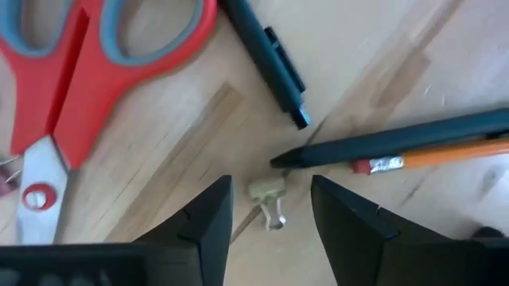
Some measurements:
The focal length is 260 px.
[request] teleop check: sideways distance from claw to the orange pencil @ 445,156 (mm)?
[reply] right by 73
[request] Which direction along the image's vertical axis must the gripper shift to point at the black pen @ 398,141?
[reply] up
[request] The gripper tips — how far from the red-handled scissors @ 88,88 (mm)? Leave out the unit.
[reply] 82
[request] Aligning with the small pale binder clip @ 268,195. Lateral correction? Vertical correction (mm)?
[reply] left by 4, down by 5
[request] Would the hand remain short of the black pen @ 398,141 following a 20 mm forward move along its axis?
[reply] No.
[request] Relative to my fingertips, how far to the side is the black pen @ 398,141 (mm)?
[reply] right by 50
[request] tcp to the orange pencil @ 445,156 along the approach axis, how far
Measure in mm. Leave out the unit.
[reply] 9
